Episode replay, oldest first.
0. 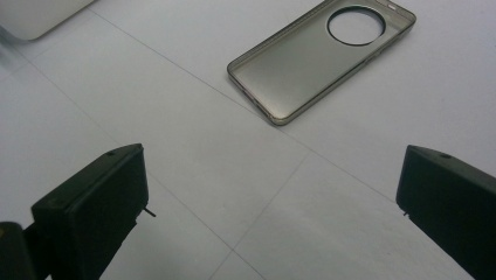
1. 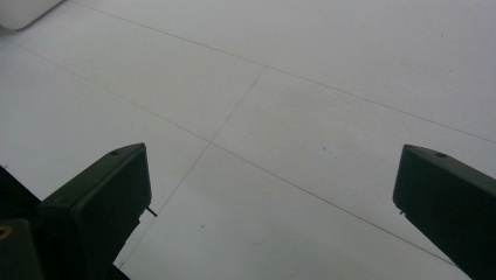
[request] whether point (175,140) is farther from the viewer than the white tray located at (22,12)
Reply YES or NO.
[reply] NO
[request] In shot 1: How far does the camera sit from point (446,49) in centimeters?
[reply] 22.2
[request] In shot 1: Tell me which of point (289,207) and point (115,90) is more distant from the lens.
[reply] point (115,90)
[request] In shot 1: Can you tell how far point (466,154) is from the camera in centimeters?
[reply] 17.5
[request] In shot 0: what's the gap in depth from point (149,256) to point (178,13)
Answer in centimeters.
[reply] 11.3
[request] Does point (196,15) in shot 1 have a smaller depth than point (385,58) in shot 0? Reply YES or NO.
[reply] NO
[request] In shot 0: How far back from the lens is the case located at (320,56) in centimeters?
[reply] 23.7
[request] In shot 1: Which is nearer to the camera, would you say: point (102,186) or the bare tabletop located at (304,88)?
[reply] point (102,186)
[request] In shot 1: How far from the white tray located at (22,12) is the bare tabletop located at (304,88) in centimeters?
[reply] 36.7
